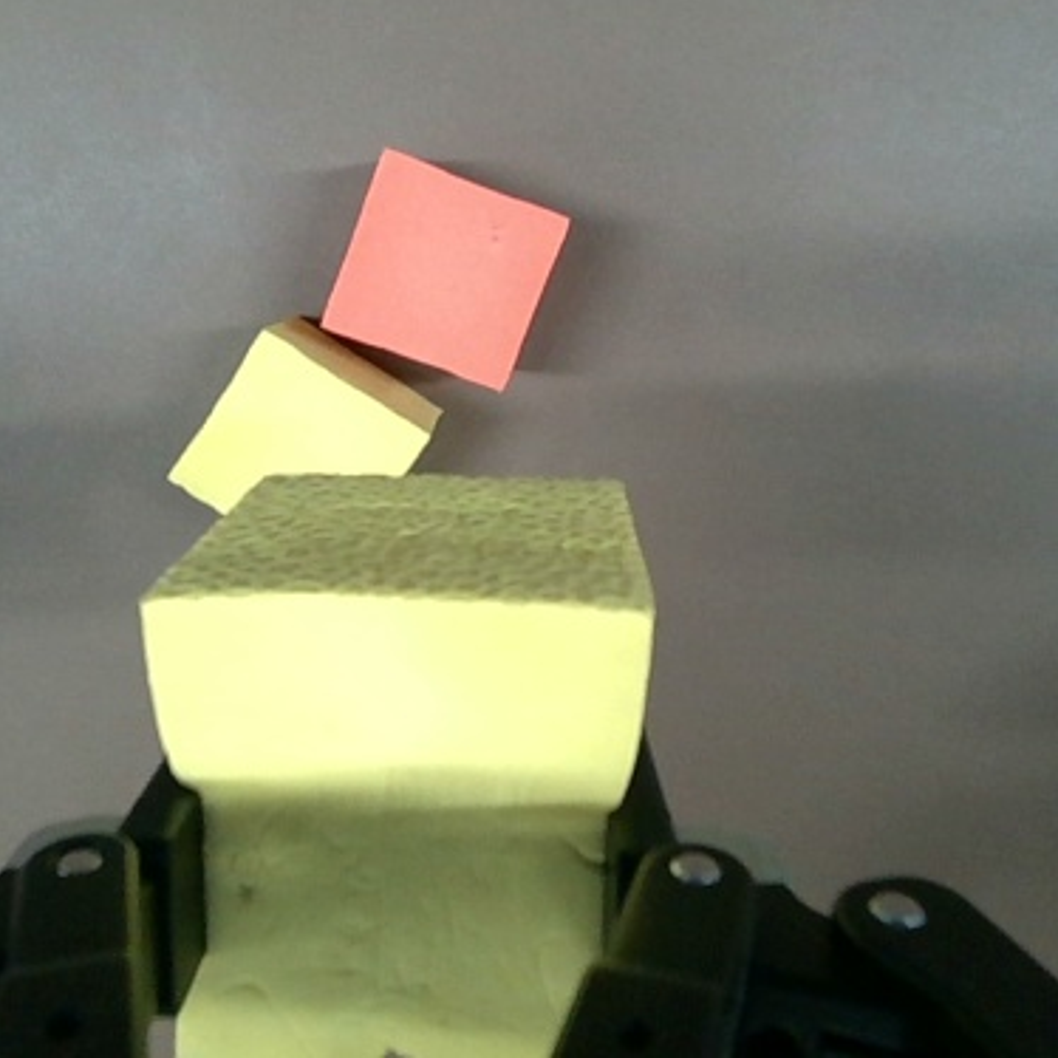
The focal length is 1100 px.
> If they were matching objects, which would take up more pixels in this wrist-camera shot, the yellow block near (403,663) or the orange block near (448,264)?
the yellow block
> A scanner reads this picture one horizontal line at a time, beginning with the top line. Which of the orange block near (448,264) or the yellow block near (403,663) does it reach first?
the orange block
